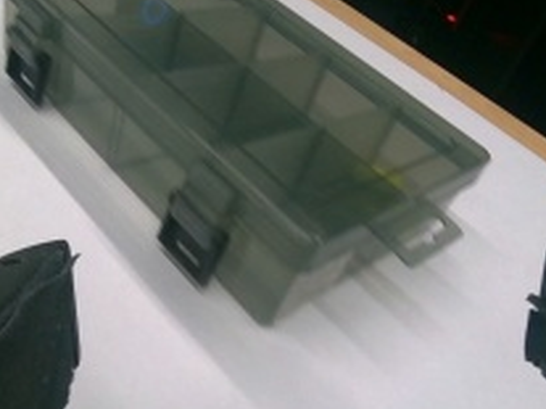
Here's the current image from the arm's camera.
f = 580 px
The spot at (14, 199) sits 0.21m from the camera.
The distance between the lens and the spot at (402, 270) is 0.25m.
Along the camera's viewing axis, the spot at (225, 35) is 0.31m out.
The front-to-back separation from the spot at (365, 88) back to the spot at (436, 14) is 1.73m.
The vector from the spot at (402, 270) to the spot at (357, 143) has a length of 0.06m.
